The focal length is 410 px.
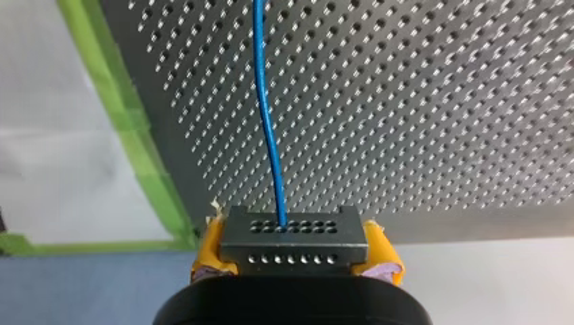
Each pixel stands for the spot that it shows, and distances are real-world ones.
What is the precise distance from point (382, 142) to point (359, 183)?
0.207ft

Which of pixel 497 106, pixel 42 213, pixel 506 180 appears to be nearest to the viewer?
pixel 497 106

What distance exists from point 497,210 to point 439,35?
238mm

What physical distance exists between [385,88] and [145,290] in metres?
0.524

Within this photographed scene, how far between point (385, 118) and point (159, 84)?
0.757ft

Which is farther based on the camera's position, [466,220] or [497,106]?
[466,220]

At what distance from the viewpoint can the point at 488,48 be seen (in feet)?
1.158

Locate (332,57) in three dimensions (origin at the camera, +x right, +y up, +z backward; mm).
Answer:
(40, 107, -374)

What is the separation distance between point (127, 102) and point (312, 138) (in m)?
0.198

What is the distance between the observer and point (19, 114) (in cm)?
46.8

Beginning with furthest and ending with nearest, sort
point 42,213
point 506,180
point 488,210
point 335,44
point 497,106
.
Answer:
1. point 42,213
2. point 488,210
3. point 506,180
4. point 497,106
5. point 335,44

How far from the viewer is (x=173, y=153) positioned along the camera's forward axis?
47.2 centimetres

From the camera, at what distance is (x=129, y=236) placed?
595 mm

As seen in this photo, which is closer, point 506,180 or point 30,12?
point 30,12

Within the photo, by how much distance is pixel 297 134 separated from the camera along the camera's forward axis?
43.5 cm

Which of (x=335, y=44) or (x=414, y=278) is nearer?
(x=335, y=44)

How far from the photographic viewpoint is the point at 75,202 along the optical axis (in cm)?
55.6

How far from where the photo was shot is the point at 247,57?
380 mm

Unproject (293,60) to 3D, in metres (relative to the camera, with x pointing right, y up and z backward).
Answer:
(0.004, 0.107, -0.382)

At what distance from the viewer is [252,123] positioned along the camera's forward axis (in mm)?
432

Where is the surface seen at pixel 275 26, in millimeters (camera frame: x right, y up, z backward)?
(-12, 130, -359)

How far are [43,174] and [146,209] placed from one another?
0.137m

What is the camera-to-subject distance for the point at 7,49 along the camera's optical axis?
0.409 meters
